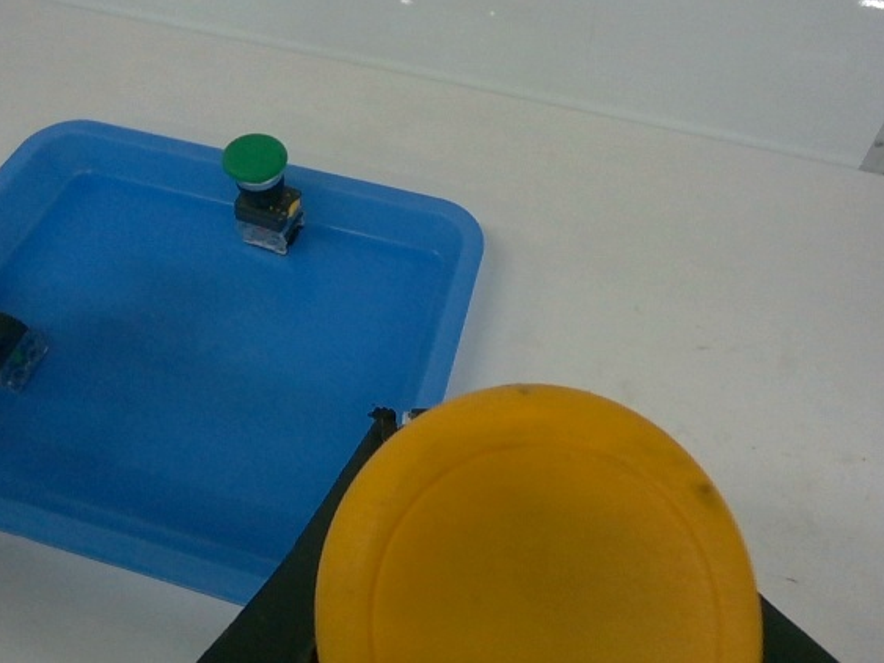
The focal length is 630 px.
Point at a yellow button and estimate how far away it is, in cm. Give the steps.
Pixel: (536, 530)
Edge pixels: (332, 523), (737, 523)
Span in pixels = 737 − 332 = 405 px
Actual span ≈ 4.2 cm
Depth = focal length × actual span ÷ span in pixels = 630 × 4.2 ÷ 405 = 6.5 cm
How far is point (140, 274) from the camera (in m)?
0.408
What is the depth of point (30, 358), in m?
0.360
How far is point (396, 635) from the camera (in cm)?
6.1
